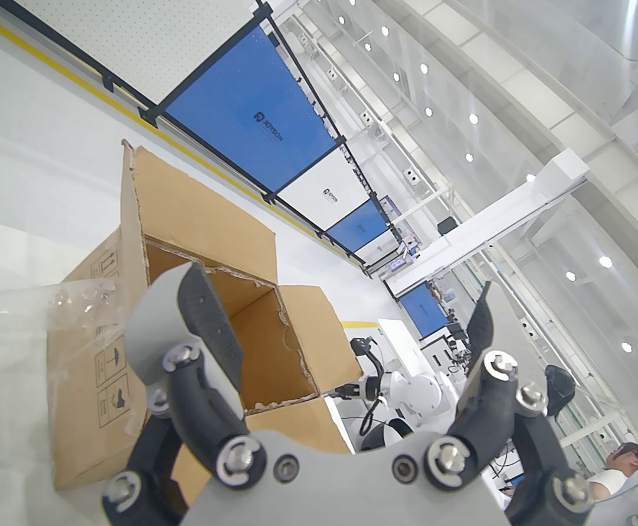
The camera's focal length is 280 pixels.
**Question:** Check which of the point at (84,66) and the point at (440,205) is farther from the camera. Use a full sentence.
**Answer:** Between the point at (84,66) and the point at (440,205), the greater distance from the camera belongs to the point at (440,205).

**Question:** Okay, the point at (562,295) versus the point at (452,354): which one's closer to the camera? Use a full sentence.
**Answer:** Looking at the point at (562,295) and the point at (452,354), the camera sits closer to the point at (452,354).

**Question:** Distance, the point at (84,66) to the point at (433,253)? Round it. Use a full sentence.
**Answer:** A straight line from the point at (84,66) to the point at (433,253) would be 7.3 m long.

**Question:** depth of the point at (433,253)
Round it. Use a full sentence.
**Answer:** The camera sees the point at (433,253) at a depth of 7.4 m.

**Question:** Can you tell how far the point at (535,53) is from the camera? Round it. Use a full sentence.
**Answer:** The depth at the point at (535,53) is 6.6 m.

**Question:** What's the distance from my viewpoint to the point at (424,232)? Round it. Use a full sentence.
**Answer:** The camera sees the point at (424,232) at a depth of 8.4 m.

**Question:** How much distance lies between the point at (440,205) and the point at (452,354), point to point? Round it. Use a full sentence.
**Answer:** A straight line from the point at (440,205) to the point at (452,354) would be 6.9 m long.

